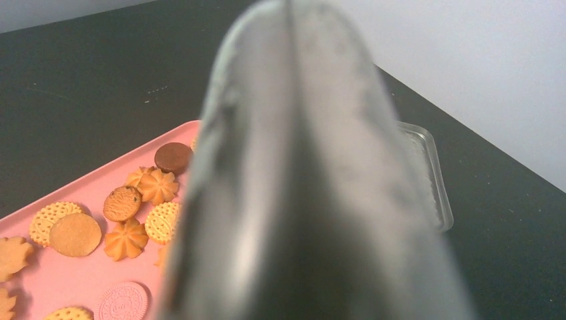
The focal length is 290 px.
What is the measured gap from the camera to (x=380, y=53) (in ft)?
1.931

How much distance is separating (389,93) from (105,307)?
0.508 meters

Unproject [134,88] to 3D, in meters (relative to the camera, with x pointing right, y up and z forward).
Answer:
(-0.222, 0.111, 0.440)

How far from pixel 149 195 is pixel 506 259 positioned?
42.9 centimetres

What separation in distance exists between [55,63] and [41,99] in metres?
0.084

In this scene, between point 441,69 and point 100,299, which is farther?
point 441,69

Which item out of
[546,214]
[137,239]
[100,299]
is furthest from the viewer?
[546,214]

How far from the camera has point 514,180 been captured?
0.430 m

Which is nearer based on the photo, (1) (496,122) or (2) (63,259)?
(2) (63,259)

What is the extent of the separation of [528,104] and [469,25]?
0.151 metres

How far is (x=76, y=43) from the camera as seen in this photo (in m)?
0.489

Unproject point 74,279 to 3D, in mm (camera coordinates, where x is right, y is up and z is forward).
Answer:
(-196, -113, 272)

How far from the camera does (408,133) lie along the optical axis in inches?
17.88

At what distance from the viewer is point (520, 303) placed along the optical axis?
1.042ft

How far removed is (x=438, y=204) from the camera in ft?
1.231

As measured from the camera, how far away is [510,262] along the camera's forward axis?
0.346 meters

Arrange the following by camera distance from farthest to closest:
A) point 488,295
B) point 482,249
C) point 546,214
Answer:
point 546,214 → point 482,249 → point 488,295

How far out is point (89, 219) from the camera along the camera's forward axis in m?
0.292

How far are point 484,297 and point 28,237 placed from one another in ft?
1.592

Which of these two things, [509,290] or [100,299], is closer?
[100,299]

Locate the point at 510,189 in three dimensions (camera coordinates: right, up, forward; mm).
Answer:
(337, -42, 418)

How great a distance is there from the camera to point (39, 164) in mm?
341

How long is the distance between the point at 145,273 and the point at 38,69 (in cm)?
38.1
